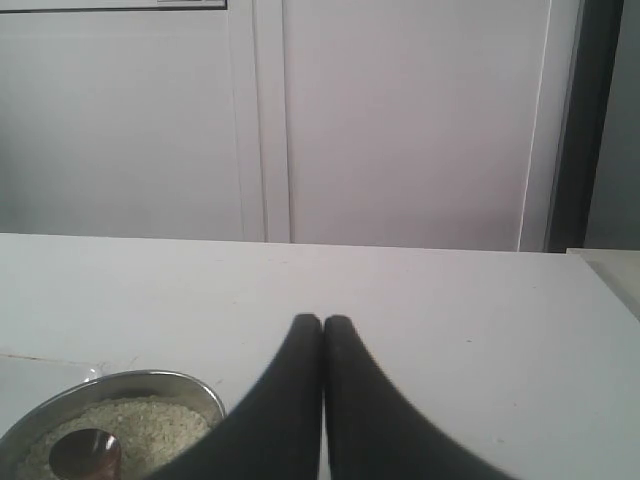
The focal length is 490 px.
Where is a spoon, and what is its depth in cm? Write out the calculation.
Pixel: (87, 454)
Edge pixels: (50, 454), (121, 454)
Size in the image = 121 - 50 = 71 px
Actual size ≈ 4.4 cm
Distance = focal length * actual size / size in the image = 490 * 4.4 / 71 = 30.4 cm
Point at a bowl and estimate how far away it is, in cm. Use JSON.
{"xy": [174, 387], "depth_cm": 34.5}
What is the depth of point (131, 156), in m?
1.162
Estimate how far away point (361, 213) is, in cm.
114.9
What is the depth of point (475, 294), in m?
0.617
